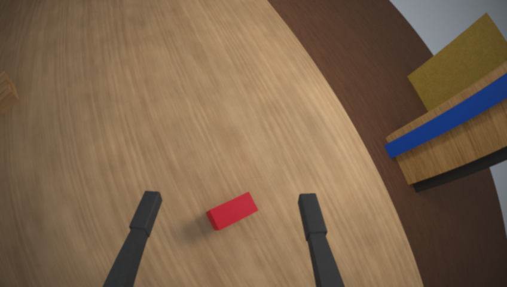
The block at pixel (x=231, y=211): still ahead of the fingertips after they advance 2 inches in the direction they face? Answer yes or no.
no
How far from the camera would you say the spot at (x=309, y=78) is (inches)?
~11.3 inches
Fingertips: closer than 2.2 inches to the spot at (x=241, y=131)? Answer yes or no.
no
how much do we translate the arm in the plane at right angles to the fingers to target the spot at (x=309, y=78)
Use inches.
right 3.5 inches and up 0.3 inches
